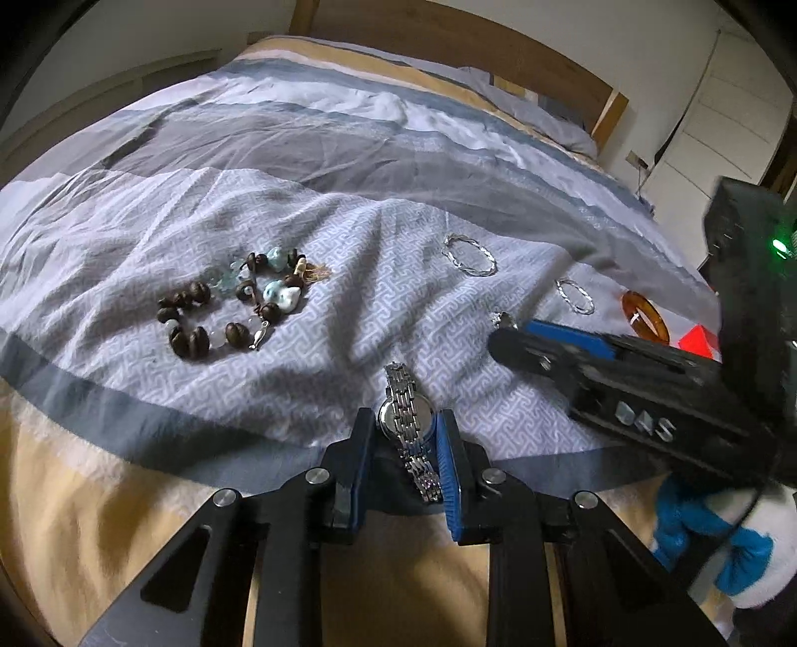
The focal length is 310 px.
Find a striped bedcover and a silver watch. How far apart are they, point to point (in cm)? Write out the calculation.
Striped bedcover: pixel (347, 156), depth ≈ 24.5 cm
Silver watch: pixel (405, 416), depth ≈ 11.3 cm
Difference in the image plane ≈ 20.6 cm
Depth difference = 24.5 - 11.3 = 13.2 cm
Distance = √(difference in the image plane² + depth difference²) = √(20.6² + 13.2²) = 24.5 cm
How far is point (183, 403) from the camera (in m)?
0.09
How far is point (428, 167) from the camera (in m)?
0.28
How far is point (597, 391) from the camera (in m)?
0.08
